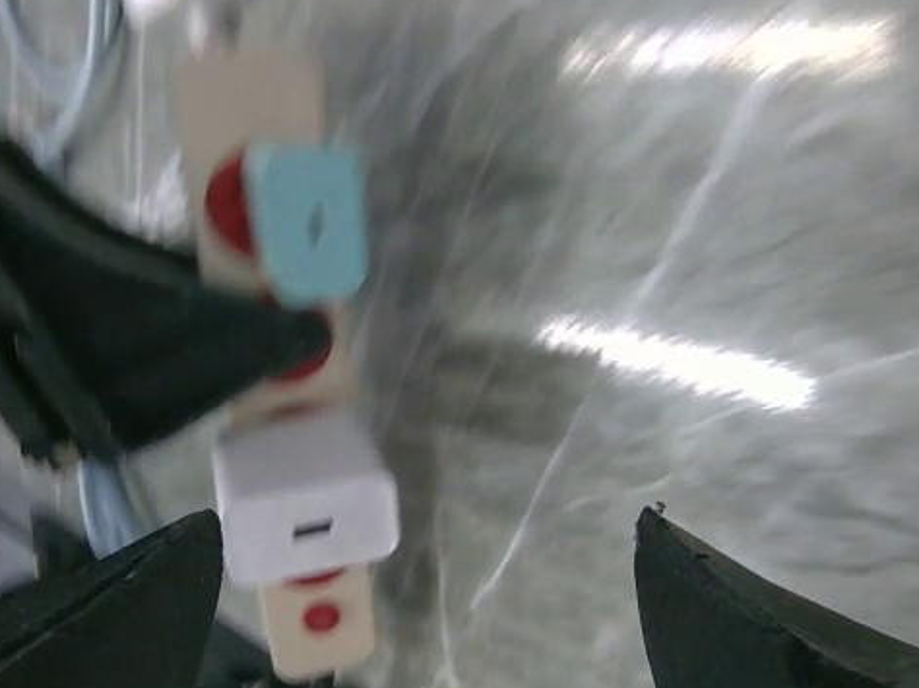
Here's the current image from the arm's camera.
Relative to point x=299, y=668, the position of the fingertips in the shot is higher.
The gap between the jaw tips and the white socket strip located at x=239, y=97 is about 16.0 centimeters.
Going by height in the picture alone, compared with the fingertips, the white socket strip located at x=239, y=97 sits higher.
